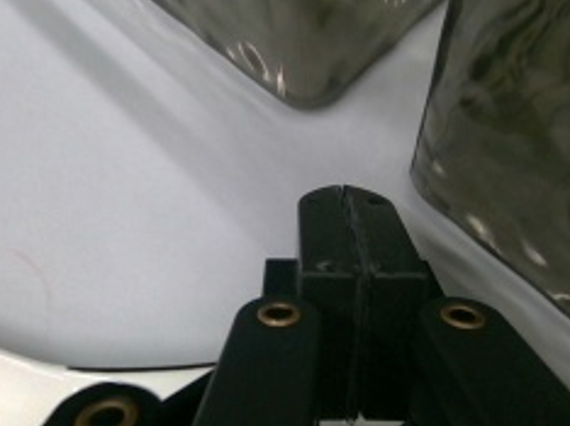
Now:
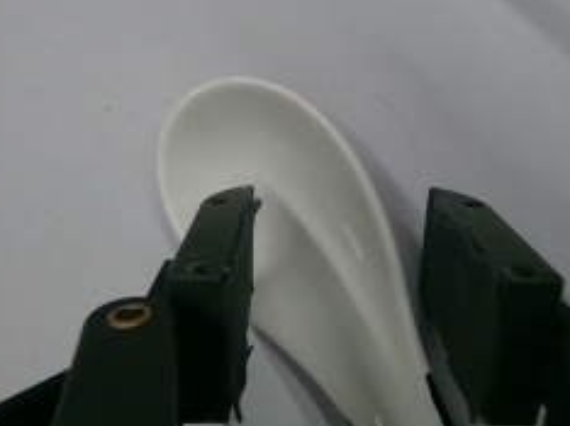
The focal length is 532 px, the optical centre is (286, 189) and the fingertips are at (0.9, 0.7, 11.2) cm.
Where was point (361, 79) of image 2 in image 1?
[8, 238]
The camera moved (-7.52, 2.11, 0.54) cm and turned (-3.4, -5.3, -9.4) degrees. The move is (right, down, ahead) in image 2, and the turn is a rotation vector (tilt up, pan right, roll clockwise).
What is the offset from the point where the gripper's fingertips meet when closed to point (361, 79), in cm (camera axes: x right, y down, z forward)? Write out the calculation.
Match in image 1: (8, 238)
Lens distortion: small
Without the rotation = (8, 238) rotated by (3.4, 5.3, 9.4) degrees = (67, 165)
Parallax in x = 67 - 361 = -294 px
Pixels from centre = 67 - 286 = -219 px
Depth = (focal length * move right - pixels from centre * move ahead) / parallax = (532 * (-7.52) - (-219) * 0.54) / (-294) = (-4000.64 - (-118.26)) / (-294) = -3882.38 / (-294) = 13.2 cm
Right of the camera = (x - centre x) * depth / focal length = (361 - 286) * 13.2 / 532 = 1.9 cm
Down from the camera = (y - centre y) * depth / focal length = (79 - 189) * 13.2 / 532 = -2.7 cm
From the fingertips = (right, down, depth) - fingertips = (1.9, -2.7, 13.2) - (0.9, 0.7, 11.2) = (1.0, -3.4, 2.0) cm
Between the fingers? no
